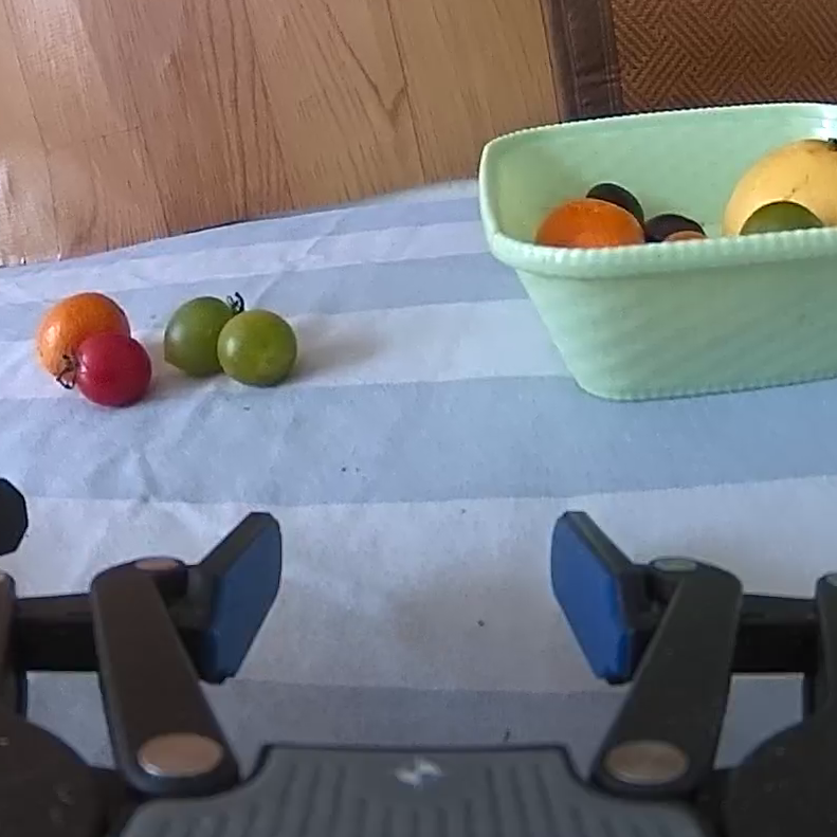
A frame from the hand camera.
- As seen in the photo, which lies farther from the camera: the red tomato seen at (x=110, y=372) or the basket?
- The red tomato is further away.
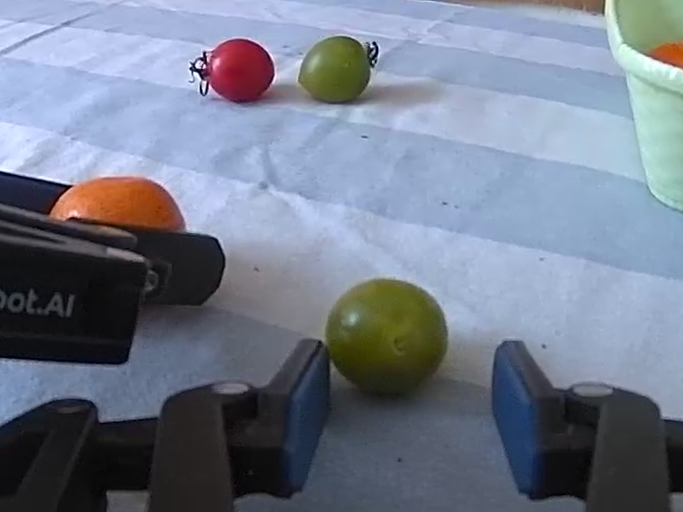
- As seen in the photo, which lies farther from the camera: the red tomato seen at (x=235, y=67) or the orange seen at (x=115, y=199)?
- The red tomato is further away.
